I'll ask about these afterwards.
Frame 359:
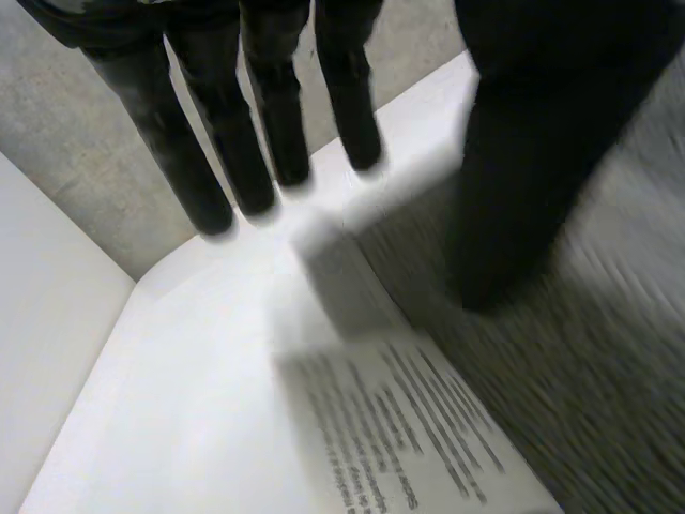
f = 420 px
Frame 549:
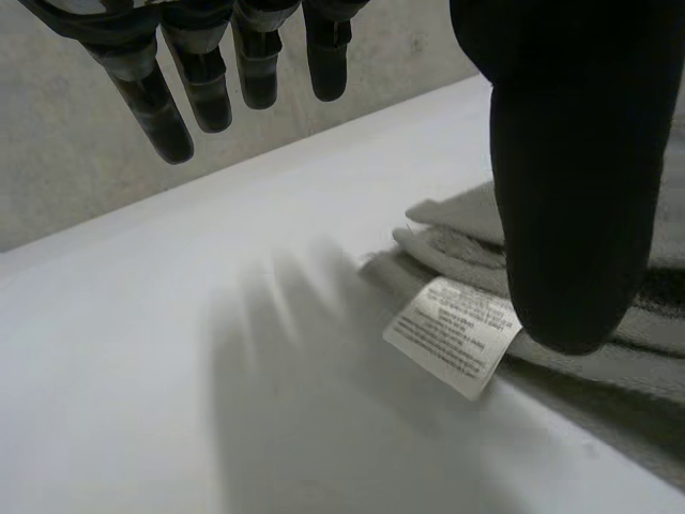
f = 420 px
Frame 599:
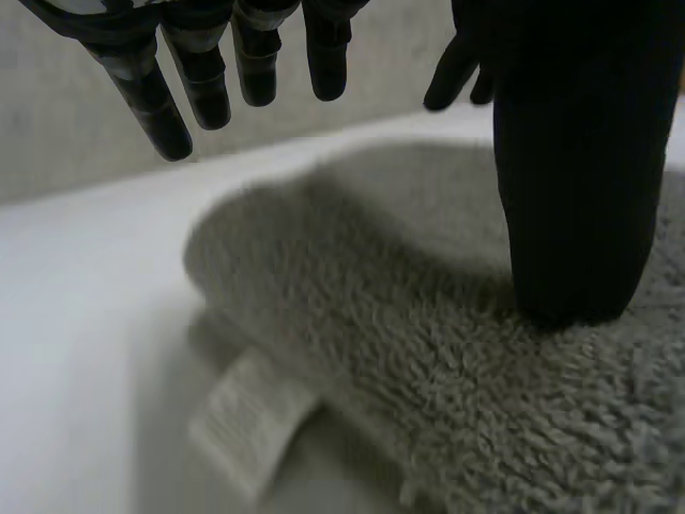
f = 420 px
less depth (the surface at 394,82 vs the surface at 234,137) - The surface at 234,137.
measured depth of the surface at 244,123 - 66.0 cm.
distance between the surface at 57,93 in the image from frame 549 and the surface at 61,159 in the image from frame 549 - 8.4 cm.
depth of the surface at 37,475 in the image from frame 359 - 29.3 cm.
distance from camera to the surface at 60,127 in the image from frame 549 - 55.2 cm.
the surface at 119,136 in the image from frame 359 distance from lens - 49.9 cm.
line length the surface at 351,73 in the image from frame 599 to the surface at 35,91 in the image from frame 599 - 45.7 cm.
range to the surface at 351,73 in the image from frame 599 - 71.5 cm.
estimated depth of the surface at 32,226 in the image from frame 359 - 44.7 cm.
